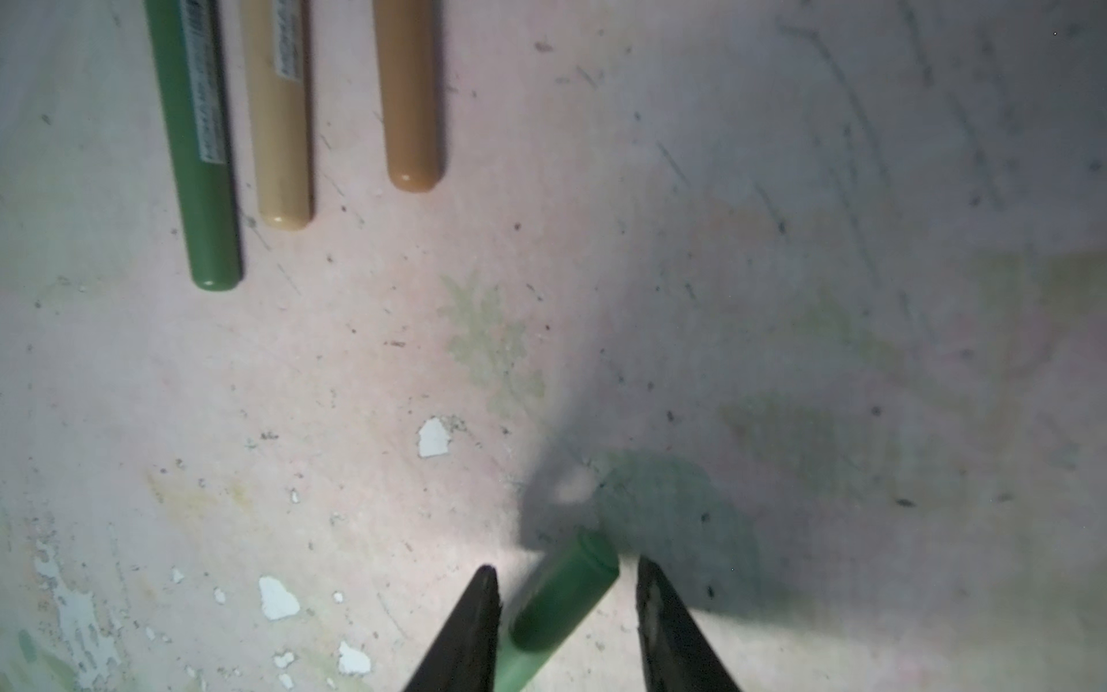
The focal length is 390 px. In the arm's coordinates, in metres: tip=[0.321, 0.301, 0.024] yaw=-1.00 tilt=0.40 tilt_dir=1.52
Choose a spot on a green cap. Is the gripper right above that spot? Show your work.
Green cap: pixel (563, 598)
Going straight down, the gripper lands at: (559, 585)
Error right in the image ≈ 0.003 m
Error up in the image ≈ 0.003 m
Image right, in the arm's axes = (cos(yaw), sin(yaw)) = (cos(-1.00), sin(-1.00)) = (0.540, -0.841)
Image up, in the arm's axes = (-sin(yaw), cos(yaw)) = (0.841, 0.540)
Move = error right × image right + error up × image up = 0.003 × (0.540, -0.841) + 0.003 × (0.841, 0.540) = (0.004, -0.001) m
New position = tip + move = (0.321, 0.301) + (0.004, -0.001) = (0.325, 0.300) m
Distance to move = √(0.004² + (-0.001)²) = 0.004 m
Lined up (within 0.02 m)? 0.004 < 0.02, so yes
